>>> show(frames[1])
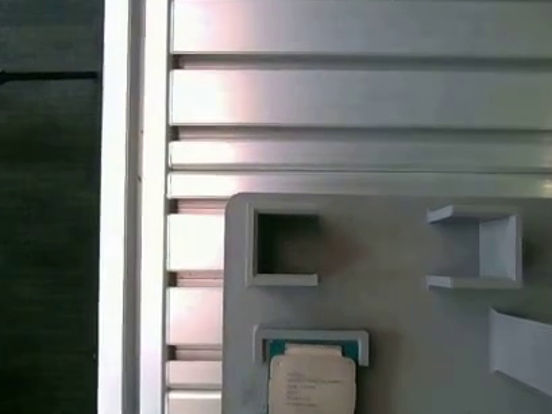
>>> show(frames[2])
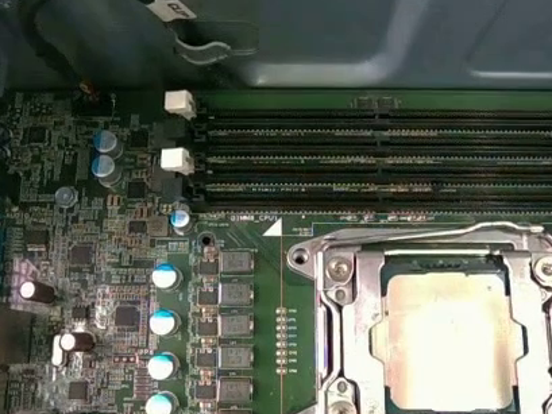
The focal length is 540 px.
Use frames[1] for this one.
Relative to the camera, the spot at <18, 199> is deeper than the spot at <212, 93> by 84.3 cm.
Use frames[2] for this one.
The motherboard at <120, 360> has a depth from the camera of 17.5 cm.
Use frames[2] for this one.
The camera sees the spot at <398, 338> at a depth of 16.9 cm.
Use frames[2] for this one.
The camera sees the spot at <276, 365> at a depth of 17.4 cm.
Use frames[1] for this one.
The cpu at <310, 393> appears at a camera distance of 26.0 cm.
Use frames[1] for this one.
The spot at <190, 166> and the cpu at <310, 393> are 13.6 cm apart.
